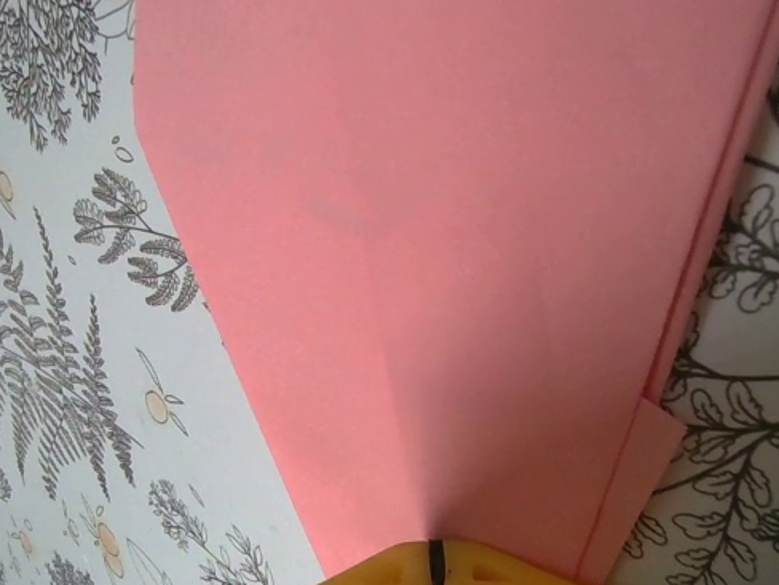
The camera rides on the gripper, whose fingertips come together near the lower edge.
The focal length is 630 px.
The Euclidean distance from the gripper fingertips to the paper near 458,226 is 52 millimetres.
